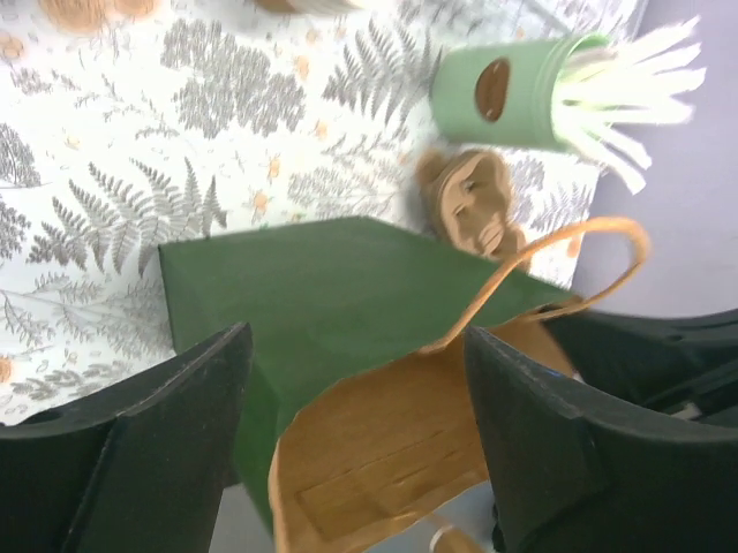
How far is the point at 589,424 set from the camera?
0.070 metres

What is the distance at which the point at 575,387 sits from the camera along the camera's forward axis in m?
0.093

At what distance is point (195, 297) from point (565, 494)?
0.886 feet

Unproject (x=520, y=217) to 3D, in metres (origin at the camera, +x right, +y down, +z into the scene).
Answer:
(0.234, -0.093, 0.658)

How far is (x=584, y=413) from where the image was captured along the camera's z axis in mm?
78

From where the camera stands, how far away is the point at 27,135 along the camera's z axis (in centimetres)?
32.0

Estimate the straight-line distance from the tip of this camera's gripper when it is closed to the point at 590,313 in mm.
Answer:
212

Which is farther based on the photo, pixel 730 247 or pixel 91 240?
pixel 730 247

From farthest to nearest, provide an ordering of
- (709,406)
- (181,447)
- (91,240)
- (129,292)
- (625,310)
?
1. (625,310)
2. (129,292)
3. (91,240)
4. (709,406)
5. (181,447)

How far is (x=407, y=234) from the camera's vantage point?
0.426m

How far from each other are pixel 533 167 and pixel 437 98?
21.9cm

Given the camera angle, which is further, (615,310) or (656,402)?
(615,310)

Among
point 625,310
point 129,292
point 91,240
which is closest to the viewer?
point 91,240

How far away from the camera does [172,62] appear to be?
0.356 meters

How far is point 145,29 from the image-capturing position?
0.339m

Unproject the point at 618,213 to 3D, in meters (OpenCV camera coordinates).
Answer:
(0.437, -0.113, 0.758)

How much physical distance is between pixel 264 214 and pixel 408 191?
0.586 feet

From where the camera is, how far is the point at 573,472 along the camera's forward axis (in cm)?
7.1

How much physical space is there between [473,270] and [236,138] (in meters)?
0.237

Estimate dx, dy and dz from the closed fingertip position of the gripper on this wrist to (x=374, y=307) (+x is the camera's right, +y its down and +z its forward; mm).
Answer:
(10, -2, 135)

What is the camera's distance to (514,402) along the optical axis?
0.325 ft

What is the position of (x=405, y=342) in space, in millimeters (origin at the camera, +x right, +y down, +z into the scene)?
(24, 33, 244)

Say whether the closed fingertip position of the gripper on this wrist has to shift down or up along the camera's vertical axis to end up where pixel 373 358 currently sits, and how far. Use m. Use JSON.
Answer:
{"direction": "down", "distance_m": 0.021}

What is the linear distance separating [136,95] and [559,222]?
2.027ft

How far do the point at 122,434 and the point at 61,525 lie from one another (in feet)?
0.045

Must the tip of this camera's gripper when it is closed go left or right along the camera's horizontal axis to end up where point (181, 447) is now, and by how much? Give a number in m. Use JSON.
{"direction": "left", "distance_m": 0.035}

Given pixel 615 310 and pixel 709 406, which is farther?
pixel 615 310
